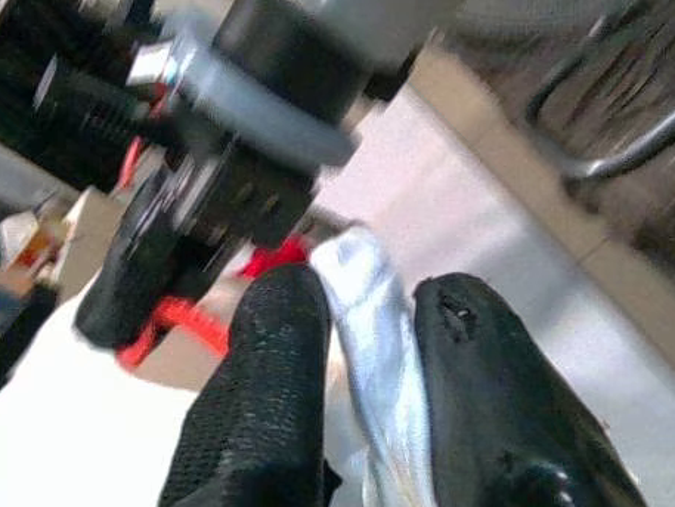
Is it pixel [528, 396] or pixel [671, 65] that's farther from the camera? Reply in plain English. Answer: Of pixel [528, 396] and pixel [671, 65], the one farther from the camera is pixel [671, 65].
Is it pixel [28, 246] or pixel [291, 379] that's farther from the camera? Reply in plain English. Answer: Of pixel [28, 246] and pixel [291, 379], the one farther from the camera is pixel [28, 246].
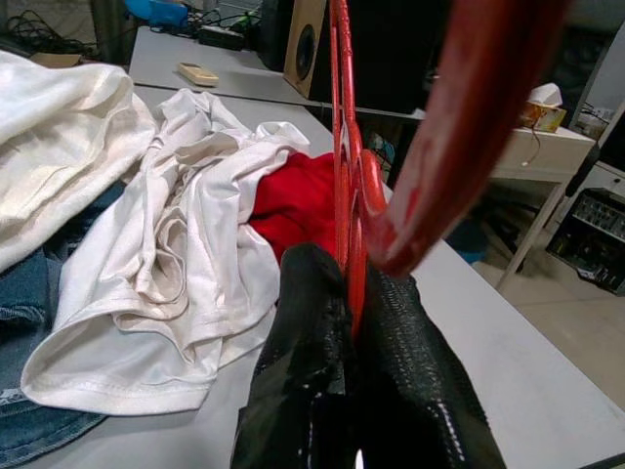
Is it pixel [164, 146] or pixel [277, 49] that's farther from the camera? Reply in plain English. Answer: Of pixel [164, 146] and pixel [277, 49], the one farther from the camera is pixel [277, 49].
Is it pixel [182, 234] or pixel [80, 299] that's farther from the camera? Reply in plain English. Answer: Of pixel [182, 234] and pixel [80, 299], the one farther from the camera is pixel [182, 234].
